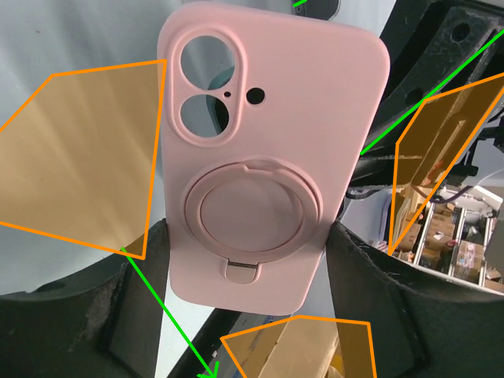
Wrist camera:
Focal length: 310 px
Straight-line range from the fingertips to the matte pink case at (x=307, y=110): 66 mm.
